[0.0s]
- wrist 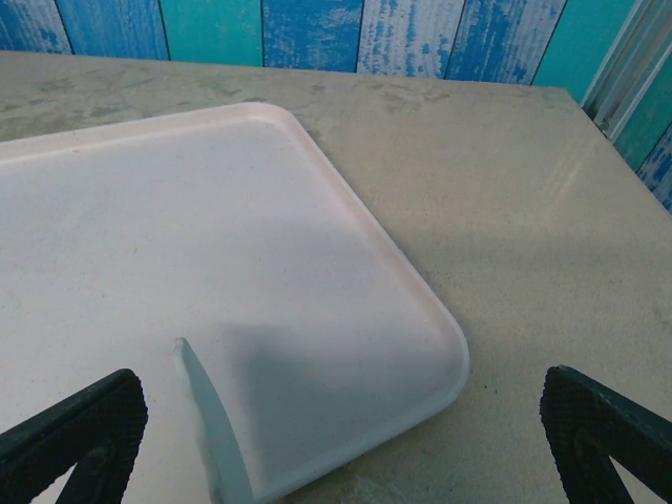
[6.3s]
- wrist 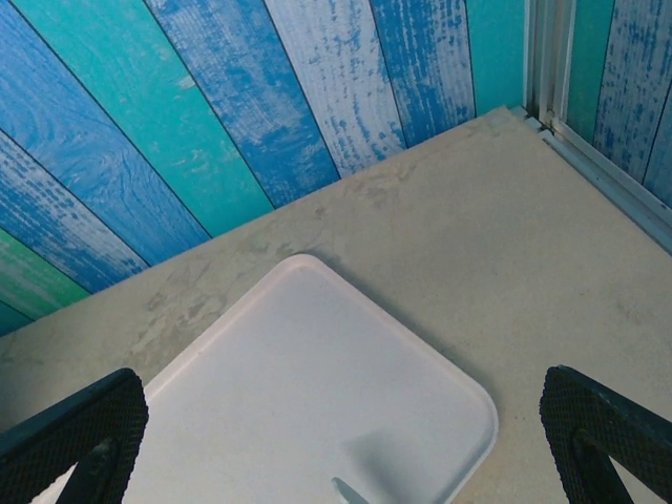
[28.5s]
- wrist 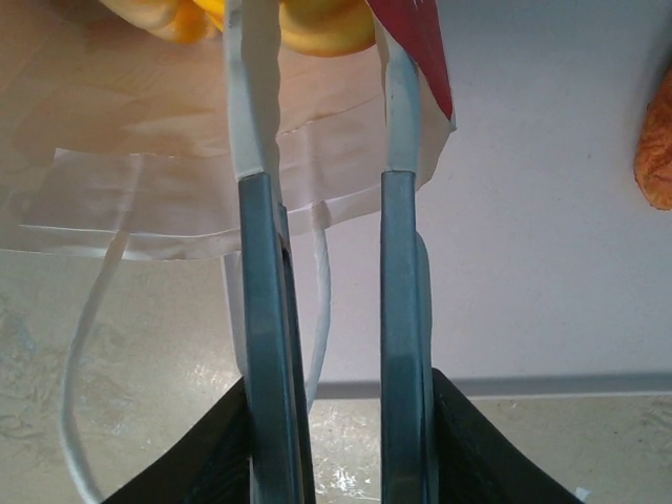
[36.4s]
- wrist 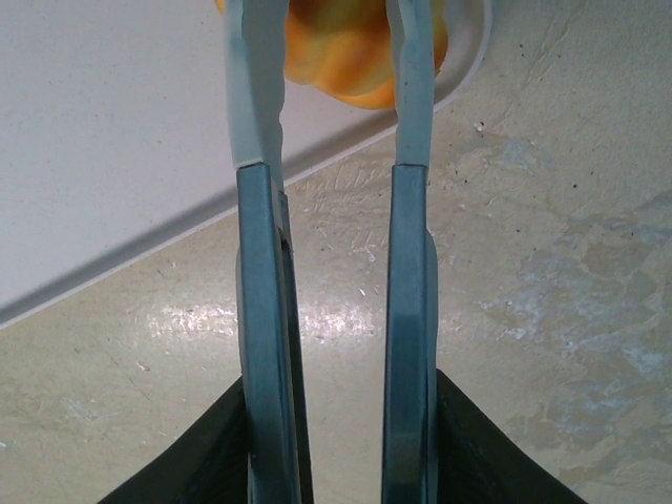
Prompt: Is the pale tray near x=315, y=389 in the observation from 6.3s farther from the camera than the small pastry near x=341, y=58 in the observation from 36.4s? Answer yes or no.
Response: Yes.

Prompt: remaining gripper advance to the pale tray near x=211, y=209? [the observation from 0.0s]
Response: 7 in.

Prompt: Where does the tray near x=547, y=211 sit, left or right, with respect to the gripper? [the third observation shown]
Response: Right.

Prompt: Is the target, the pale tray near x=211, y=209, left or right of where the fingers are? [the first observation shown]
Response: Left.

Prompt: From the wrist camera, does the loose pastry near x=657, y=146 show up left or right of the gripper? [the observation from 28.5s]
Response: Right.

